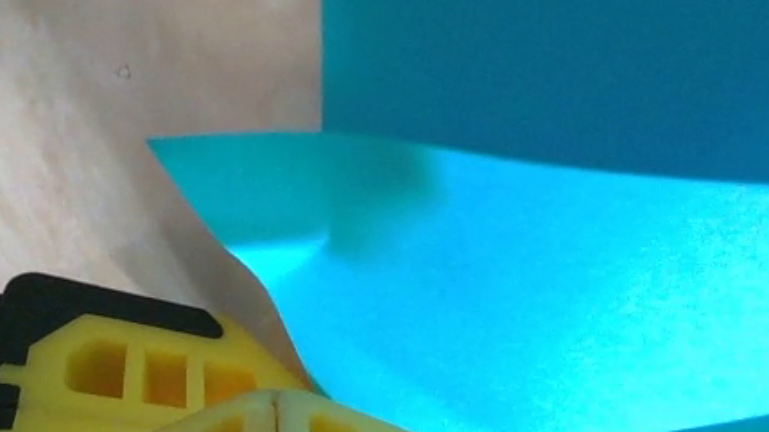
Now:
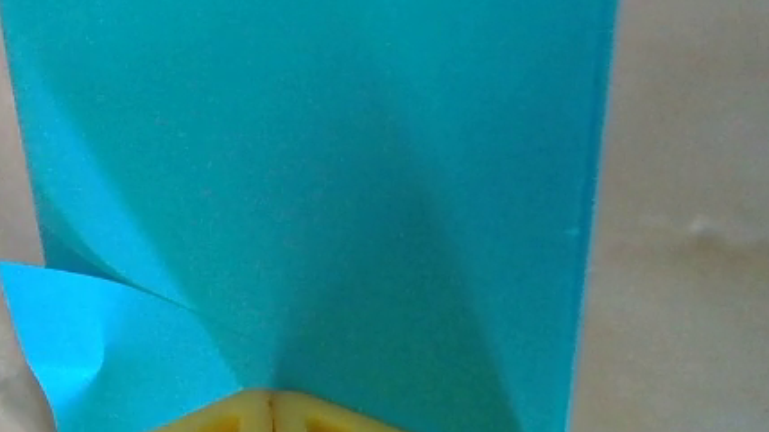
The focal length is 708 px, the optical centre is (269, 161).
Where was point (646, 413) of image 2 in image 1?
out of view
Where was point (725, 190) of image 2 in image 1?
out of view
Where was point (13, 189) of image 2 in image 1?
out of view
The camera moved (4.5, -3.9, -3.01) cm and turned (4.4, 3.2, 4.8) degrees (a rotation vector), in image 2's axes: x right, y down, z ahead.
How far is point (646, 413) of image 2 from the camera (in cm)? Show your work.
Match in image 1: out of view, so can't triangulate
Depth by eye ≈ 5.7 cm
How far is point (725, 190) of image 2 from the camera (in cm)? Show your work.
Match in image 1: out of view, so can't triangulate
Depth by eye ≈ 4.8 cm
